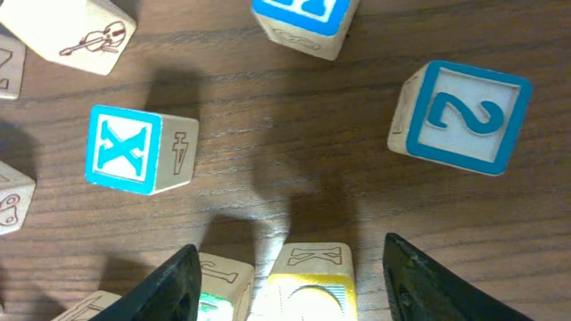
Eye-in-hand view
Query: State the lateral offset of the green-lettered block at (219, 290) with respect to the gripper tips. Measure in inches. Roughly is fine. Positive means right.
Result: -1
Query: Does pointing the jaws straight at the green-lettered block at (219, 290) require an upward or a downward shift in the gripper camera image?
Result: down
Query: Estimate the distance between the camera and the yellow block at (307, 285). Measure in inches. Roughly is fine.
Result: 4
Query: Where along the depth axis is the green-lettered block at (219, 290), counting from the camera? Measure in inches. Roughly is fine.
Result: 4
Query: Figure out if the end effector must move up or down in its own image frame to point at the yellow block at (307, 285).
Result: down
